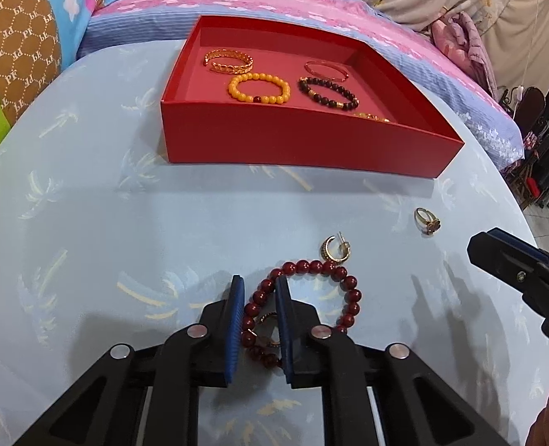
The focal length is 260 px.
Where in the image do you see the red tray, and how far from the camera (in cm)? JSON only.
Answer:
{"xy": [300, 146], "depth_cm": 16.3}

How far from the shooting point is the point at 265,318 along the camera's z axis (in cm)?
12.2

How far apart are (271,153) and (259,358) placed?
12.4 cm

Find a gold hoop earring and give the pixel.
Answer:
(335, 249)

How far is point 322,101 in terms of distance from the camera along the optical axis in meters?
0.237

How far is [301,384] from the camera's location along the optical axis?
0.065 meters

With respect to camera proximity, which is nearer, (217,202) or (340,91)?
(217,202)

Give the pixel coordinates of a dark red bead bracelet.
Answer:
(335,275)

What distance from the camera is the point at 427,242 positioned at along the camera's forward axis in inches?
6.76

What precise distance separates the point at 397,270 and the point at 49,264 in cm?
21.8

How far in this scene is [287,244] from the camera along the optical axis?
5.80 inches

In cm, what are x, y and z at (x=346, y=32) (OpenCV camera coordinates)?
(14.2, -35.3, 36.6)

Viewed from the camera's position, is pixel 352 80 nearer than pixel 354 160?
No

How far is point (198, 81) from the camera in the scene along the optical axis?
0.729ft

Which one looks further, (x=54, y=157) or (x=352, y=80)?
(x=352, y=80)

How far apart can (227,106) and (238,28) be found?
0.785 ft

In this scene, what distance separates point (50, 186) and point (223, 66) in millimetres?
207

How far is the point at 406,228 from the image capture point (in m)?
0.174

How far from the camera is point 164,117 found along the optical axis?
0.125m

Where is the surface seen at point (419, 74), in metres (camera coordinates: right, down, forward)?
(0.315, -0.312, 0.412)
